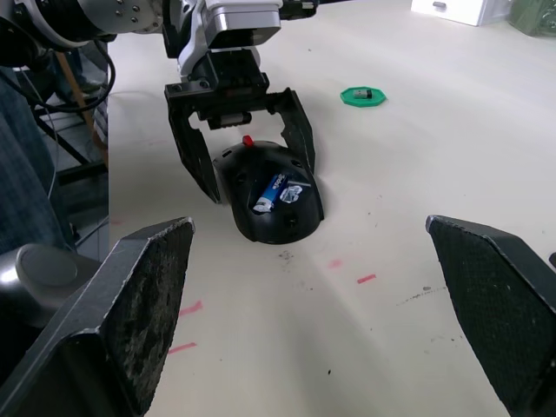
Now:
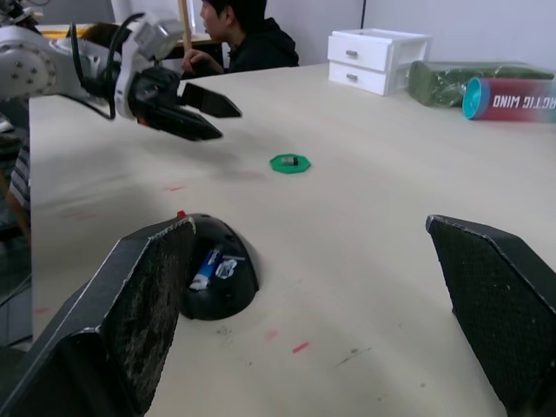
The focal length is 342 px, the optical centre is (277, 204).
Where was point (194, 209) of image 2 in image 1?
[260, 137]
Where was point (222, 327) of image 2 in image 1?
[285, 252]
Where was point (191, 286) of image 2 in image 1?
[255, 208]
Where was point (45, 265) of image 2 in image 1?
[120, 183]
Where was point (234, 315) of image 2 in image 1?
[298, 241]
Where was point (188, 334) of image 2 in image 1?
[250, 254]
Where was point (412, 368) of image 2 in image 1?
hidden
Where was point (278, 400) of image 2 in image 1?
[338, 325]
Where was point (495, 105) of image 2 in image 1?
out of view
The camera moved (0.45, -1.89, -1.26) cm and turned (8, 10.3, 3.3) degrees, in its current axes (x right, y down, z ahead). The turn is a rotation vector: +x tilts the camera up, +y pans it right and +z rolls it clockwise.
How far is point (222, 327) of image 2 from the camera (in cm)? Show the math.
In image 1: (285, 252)
Lens distortion: small
Without the rotation = (285, 252) rotated by (-8, -10.3, -3.3) degrees = (227, 304)
Disparity in y = 304 - 327 = -23 px
Pixels from centre = 304 - 204 = 100 px
Depth = (focal length · move down - pixels from centre · move ahead) / disparity = (342 · (-1.89) - 100 · (-1.26)) / (-23) = (-646.38 - (-126)) / (-23) = -520.38 / (-23) = 22.6 cm
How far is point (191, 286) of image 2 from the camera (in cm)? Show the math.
In image 1: (255, 208)
Lens distortion: small
Without the rotation = (255, 208) rotated by (-8, -10.3, -3.3) degrees = (193, 260)
Disparity in y = 260 - 286 = -26 px
Pixels from centre = 260 - 204 = 56 px
Depth = (focal length · move down - pixels from centre · move ahead) / disparity = (342 · (-1.89) - 56 · (-1.26)) / (-26) = (-646.38 - (-70.56)) / (-26) = -575.82 / (-26) = 22.1 cm
